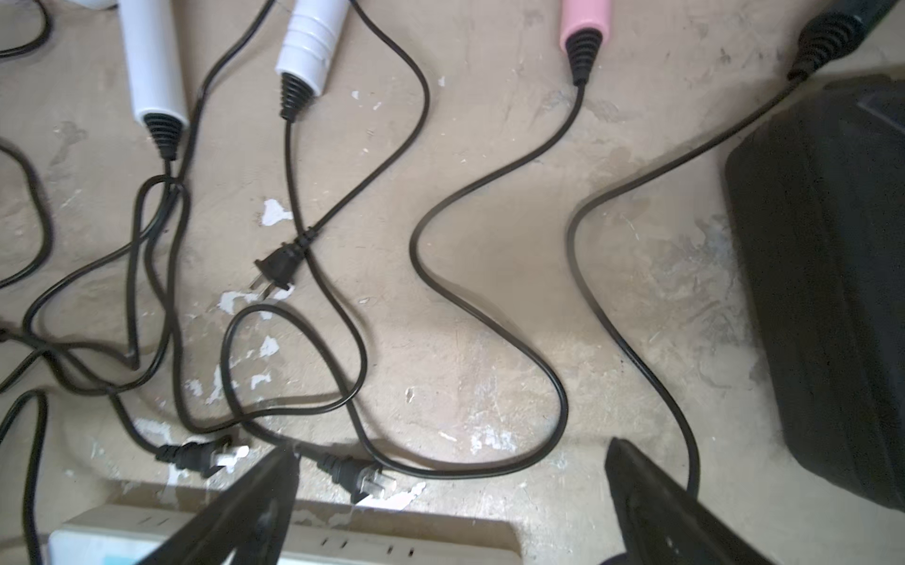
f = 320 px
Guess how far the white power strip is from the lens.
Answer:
roughly 19.8 centimetres
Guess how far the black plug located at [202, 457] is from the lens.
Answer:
roughly 20.1 centimetres
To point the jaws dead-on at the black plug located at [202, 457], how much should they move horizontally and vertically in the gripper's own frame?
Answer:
left: 15.9 centimetres; down: 9.6 centimetres
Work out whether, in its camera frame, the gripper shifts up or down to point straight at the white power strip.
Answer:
down
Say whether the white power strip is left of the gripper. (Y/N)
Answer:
Y
